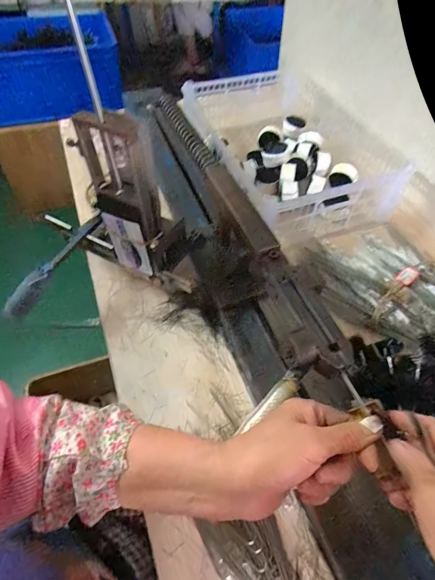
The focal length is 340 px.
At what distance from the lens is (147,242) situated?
398 mm

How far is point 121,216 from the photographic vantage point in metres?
0.388

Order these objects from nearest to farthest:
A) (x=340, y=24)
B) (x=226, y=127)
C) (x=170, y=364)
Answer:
1. (x=170, y=364)
2. (x=340, y=24)
3. (x=226, y=127)

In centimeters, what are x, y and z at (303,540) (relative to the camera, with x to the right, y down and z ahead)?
(8.9, 26.0, 35.0)

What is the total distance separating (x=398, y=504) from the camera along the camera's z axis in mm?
253

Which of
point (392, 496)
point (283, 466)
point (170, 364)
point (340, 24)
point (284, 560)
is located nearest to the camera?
point (283, 466)

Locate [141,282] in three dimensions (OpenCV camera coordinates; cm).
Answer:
(-12.0, -1.2, 53.5)

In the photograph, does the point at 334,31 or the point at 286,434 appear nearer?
the point at 286,434

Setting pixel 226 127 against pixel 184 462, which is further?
pixel 226 127

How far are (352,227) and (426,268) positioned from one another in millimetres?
139

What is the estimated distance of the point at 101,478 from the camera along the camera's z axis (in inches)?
10.04

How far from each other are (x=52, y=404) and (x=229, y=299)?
0.262 m

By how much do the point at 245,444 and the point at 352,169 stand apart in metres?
0.561

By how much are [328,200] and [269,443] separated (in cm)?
39.5

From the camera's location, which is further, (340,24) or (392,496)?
(340,24)

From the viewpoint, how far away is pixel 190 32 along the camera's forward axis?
1.849m

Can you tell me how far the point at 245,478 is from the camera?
0.778ft

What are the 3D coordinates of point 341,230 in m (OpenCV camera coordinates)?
(0.219, -0.106, 0.594)

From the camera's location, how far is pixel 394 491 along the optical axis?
0.258m

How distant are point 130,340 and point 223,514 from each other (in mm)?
284

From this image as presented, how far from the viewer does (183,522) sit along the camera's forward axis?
1.168ft

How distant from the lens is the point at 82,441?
0.257 metres

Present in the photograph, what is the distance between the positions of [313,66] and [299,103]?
68 mm
